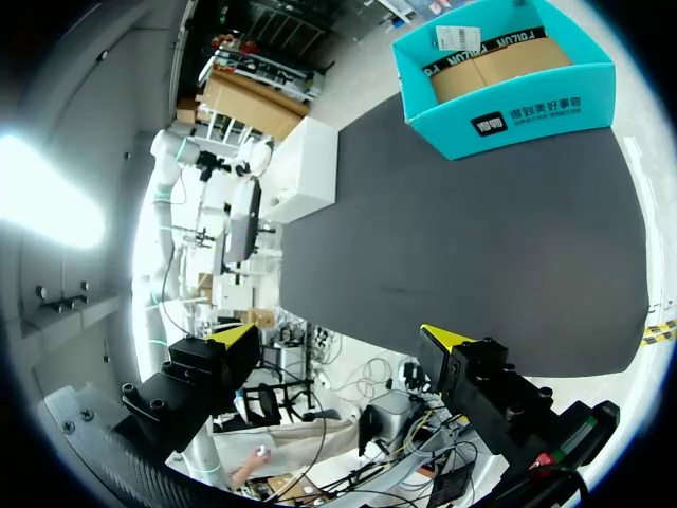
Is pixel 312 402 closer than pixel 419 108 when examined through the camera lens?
No

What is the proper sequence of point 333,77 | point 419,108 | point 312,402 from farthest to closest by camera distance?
1. point 333,77
2. point 312,402
3. point 419,108

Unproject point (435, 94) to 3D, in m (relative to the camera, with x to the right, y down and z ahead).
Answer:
(0.236, -0.385, 0.422)

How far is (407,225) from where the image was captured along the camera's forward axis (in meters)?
0.485

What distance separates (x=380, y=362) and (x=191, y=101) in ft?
18.477

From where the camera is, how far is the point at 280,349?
75.73 inches

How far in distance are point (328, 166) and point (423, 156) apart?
35.3 centimetres

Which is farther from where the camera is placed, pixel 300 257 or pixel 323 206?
pixel 300 257

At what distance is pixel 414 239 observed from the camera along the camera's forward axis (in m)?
0.465

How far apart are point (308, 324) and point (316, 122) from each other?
1.825m

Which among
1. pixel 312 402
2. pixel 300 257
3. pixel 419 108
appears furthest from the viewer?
pixel 312 402

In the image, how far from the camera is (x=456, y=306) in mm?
367

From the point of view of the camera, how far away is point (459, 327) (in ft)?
1.161

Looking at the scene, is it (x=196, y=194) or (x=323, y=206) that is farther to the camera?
(x=196, y=194)

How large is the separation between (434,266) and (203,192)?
445.3 centimetres

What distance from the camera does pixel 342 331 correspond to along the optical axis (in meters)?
0.617

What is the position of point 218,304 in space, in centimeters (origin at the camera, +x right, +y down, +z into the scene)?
(-219.9, 98.4, 353.6)

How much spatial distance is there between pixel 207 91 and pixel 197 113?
160.1cm

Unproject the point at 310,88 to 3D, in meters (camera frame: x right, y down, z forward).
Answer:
(-0.467, -2.514, 2.819)

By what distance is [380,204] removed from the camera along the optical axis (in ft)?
1.841

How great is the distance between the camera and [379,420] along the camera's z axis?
920 mm

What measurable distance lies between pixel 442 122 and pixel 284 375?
2235 mm

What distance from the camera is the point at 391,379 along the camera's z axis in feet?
4.187
